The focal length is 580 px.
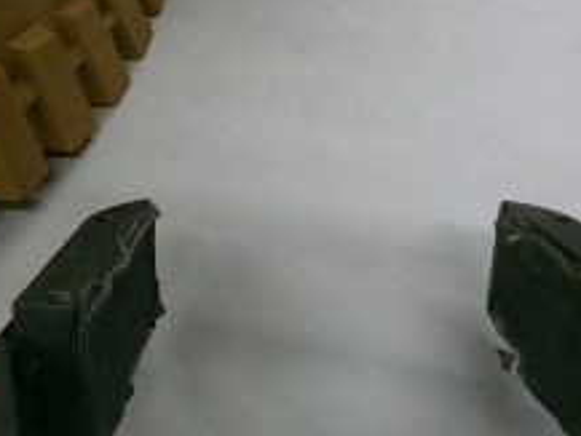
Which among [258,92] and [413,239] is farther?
[258,92]

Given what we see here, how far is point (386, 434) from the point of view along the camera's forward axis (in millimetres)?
110

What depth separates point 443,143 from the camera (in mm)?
145

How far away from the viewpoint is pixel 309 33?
0.549ft

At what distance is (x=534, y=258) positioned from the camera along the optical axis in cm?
8.4

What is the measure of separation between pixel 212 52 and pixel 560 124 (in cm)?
9.5

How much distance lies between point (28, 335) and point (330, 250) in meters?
0.07

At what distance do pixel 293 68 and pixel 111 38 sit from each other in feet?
0.16

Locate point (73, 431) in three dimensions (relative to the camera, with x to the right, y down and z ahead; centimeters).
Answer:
(-2.6, 2.5, 6.8)

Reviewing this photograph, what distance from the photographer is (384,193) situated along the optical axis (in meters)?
0.14

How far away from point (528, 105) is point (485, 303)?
57 mm

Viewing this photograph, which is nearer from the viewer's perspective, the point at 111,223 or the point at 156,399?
the point at 111,223

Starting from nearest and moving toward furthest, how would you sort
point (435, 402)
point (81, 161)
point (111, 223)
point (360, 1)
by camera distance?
1. point (111, 223)
2. point (435, 402)
3. point (81, 161)
4. point (360, 1)

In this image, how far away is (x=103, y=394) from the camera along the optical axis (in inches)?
2.81

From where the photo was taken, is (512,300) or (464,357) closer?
(512,300)

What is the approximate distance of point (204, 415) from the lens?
113mm

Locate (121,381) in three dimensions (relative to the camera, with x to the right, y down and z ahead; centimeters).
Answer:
(-2.3, 2.2, 7.9)

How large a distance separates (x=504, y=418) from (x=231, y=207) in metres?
0.07

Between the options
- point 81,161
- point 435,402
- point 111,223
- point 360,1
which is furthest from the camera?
point 360,1

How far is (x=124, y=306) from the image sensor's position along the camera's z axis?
8.0 cm

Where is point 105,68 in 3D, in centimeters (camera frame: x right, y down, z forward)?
(-4.7, -3.8, 14.5)

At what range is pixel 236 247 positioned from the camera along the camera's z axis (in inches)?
5.19

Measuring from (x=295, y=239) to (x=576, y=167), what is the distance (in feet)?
0.23
